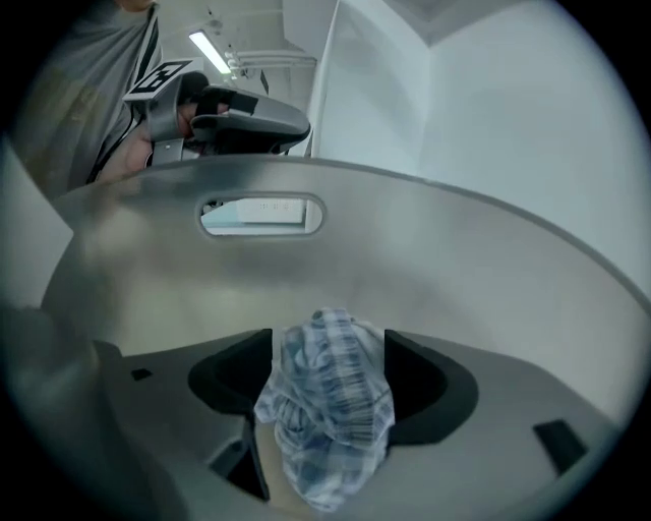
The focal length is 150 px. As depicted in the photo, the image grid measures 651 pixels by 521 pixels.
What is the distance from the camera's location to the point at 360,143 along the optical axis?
211mm

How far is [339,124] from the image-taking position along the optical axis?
0.635ft

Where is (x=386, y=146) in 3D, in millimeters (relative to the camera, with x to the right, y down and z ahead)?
(101, -189, 215)

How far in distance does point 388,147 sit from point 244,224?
67.9 cm

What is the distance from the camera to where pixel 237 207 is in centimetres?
61.1

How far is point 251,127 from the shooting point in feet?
0.351

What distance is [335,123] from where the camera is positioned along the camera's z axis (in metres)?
0.192

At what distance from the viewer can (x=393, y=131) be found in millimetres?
203

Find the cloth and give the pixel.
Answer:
(331, 398)

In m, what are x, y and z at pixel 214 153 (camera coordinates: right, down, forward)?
(-0.118, -0.111, 0.122)

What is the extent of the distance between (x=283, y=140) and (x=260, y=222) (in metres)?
0.612

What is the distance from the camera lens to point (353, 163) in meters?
0.215

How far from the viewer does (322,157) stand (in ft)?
0.711

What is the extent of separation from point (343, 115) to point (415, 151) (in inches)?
5.55

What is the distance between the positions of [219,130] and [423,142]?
0.308m
